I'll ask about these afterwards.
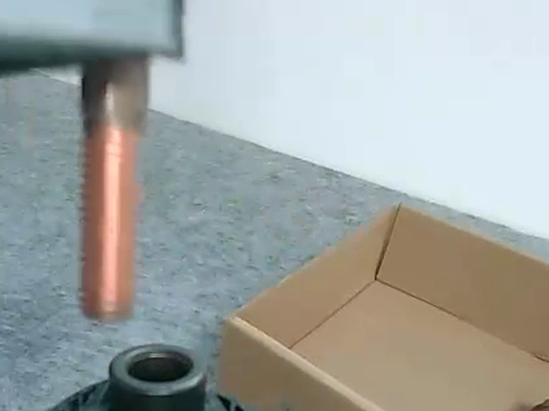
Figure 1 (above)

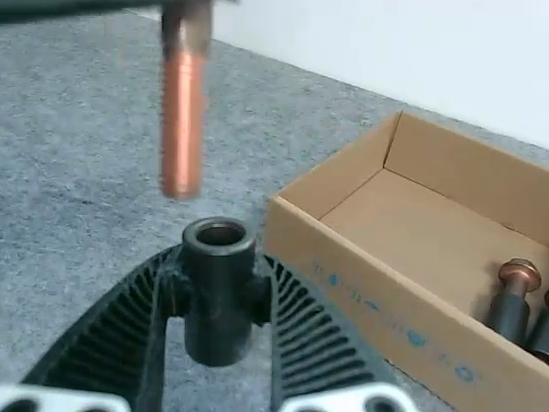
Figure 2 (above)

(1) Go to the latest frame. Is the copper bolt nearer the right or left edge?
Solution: left
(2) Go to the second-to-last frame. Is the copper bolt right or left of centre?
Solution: left
